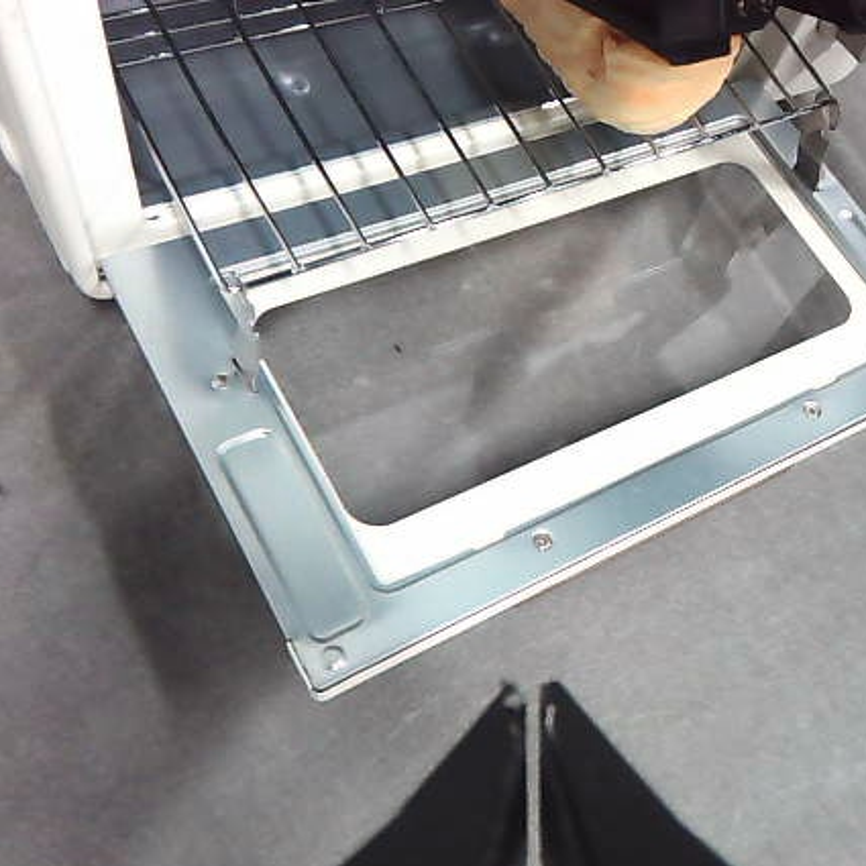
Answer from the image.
* **left-right and up-down from the gripper's centerline to the bread at (632, 86):** 0.034 m right, then 0.090 m up
* **fingertips to the bread at (632, 86) along approach axis:** 0.233 m
